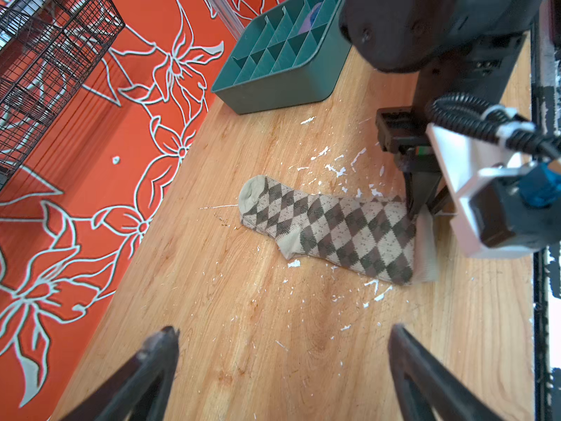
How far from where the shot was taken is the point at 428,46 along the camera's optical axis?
4.06 inches

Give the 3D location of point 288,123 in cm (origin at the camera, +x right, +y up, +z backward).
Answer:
(1.5, 16.5, -47.2)

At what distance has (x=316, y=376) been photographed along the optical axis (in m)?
0.256

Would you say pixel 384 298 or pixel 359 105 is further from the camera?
pixel 359 105

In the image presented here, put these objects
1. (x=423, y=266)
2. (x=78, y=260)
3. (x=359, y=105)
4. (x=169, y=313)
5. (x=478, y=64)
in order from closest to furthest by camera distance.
(x=478, y=64) < (x=423, y=266) < (x=359, y=105) < (x=169, y=313) < (x=78, y=260)

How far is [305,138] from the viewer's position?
42.3 cm

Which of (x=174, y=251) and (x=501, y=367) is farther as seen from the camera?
(x=174, y=251)

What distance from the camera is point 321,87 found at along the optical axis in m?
0.413

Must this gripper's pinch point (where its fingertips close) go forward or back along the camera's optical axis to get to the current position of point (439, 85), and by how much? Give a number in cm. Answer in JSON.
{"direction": "forward", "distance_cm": 6.7}

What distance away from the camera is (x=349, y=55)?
453 millimetres

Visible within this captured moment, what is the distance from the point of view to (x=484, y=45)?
0.463ft

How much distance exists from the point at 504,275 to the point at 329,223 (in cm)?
17.2

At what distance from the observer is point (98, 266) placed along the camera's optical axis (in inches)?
22.76

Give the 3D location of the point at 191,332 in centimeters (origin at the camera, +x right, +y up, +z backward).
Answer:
(-14.3, -18.2, -38.5)

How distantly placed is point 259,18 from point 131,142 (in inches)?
17.49

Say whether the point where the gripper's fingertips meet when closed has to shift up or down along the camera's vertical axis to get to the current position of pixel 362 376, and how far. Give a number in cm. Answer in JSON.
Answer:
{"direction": "down", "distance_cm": 10.2}

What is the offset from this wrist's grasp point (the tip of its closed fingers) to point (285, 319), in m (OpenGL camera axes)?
(0.008, -0.081, -0.207)

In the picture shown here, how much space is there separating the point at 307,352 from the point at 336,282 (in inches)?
3.16

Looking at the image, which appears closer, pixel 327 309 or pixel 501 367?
pixel 501 367

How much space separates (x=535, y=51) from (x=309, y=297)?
0.375 m

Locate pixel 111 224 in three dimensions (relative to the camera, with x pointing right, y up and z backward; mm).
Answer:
(-425, -32, -592)

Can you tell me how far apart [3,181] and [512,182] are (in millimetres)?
591

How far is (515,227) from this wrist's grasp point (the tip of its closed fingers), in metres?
0.120

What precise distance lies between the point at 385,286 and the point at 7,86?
0.713 meters

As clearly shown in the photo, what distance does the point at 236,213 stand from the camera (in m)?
0.448

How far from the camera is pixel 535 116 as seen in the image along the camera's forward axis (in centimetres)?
23.9

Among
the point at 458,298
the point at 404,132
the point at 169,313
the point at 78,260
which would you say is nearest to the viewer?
the point at 404,132
